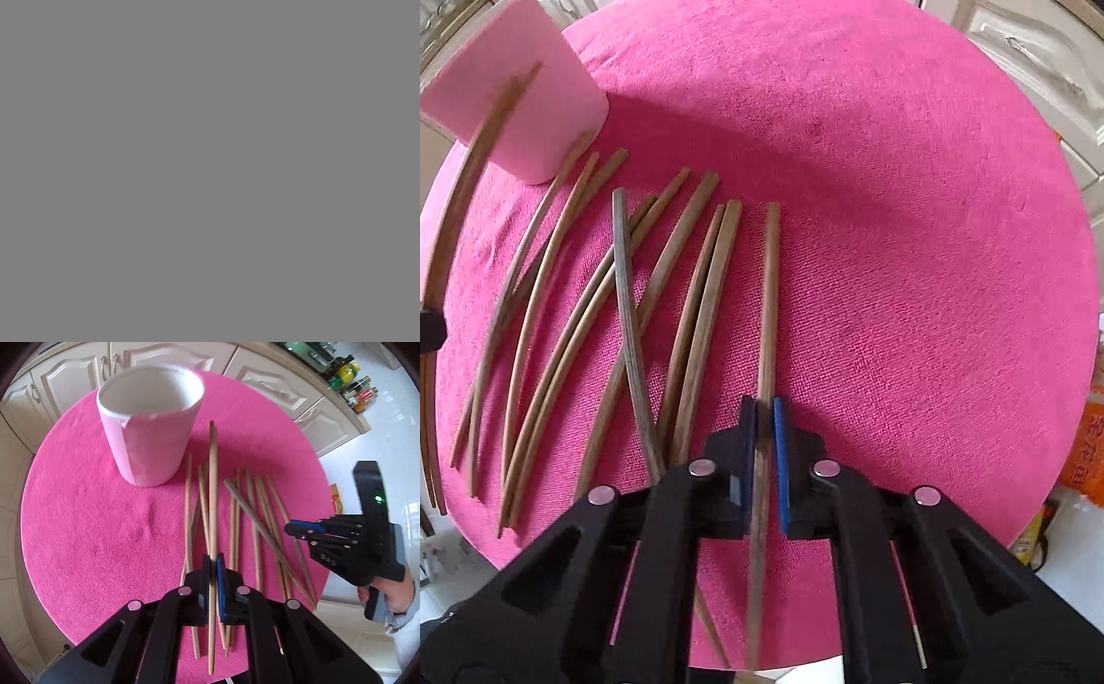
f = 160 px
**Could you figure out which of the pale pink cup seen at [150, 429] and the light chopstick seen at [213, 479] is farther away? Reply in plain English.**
The light chopstick is more distant.

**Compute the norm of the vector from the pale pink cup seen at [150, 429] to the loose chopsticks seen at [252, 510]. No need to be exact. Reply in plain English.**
Around 160 millimetres, point to point.

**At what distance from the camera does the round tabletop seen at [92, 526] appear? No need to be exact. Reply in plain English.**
The depth is 148 millimetres.

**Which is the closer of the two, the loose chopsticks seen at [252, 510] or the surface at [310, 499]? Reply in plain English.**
The loose chopsticks seen at [252, 510] sits closer.

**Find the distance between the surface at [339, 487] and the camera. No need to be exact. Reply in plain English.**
It's 756 millimetres away.

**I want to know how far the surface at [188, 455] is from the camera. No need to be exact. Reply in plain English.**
It's roughly 198 millimetres from the lens.

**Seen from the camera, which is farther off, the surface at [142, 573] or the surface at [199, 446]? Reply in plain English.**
The surface at [199, 446] lies farther out.

